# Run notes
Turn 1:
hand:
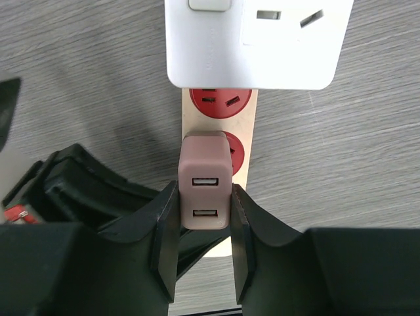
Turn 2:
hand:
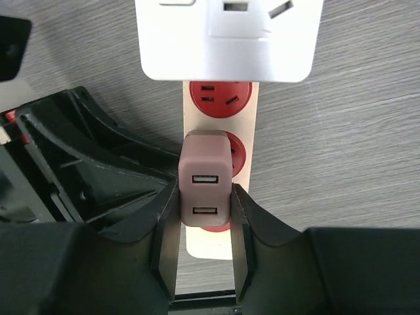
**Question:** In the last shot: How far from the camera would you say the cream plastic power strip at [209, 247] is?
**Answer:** 20.4 centimeters

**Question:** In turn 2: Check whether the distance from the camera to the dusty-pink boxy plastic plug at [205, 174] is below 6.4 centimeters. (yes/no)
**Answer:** No

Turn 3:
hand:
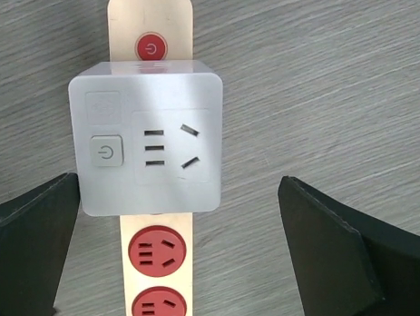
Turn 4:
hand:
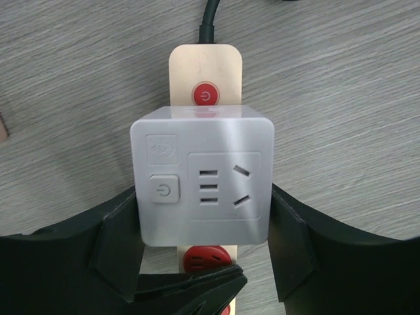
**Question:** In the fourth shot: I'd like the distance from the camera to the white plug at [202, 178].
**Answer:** 10.9 centimeters

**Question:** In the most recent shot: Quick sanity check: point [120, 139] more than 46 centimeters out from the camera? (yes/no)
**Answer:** No

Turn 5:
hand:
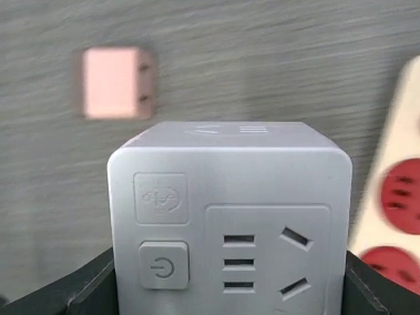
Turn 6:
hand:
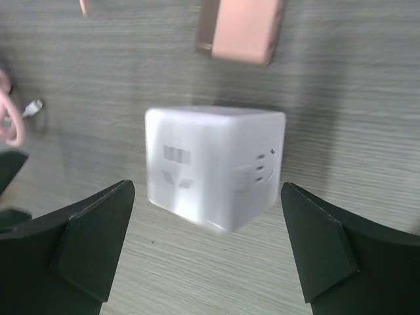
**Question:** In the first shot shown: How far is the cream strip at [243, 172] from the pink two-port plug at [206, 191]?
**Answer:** 5.6 centimeters

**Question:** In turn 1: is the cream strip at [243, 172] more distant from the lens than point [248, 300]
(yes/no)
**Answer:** Yes

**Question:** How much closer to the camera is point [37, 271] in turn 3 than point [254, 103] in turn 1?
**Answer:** 4.8 centimeters

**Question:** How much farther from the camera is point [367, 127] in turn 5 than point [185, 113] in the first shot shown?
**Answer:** 7.6 centimeters

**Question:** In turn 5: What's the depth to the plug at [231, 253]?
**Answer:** 10.7 centimeters

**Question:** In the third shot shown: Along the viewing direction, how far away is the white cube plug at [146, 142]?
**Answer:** 13.9 centimeters

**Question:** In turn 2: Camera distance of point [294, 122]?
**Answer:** 20.6 centimeters

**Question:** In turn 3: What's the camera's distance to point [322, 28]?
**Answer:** 22.5 centimeters

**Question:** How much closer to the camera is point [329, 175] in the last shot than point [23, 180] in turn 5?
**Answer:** 14.9 centimeters

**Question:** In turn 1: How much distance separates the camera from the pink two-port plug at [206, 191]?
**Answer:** 12.2 centimeters

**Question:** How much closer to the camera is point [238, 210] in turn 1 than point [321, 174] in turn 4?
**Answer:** 10.2 centimeters

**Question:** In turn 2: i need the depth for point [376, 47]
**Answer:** 18.4 centimeters

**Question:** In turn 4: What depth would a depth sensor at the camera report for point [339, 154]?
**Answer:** 19.8 centimeters

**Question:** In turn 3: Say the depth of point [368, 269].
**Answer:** 8.1 centimeters

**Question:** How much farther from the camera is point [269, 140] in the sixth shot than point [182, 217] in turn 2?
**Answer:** 2.3 centimeters

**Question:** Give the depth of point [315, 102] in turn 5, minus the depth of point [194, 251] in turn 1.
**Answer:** 7.1 centimeters

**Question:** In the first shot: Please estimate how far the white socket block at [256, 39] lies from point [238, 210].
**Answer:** 6.9 centimeters

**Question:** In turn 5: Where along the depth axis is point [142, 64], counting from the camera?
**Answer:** 26.3 centimeters

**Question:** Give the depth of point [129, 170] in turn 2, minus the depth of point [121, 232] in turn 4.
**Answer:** 6.0 centimeters

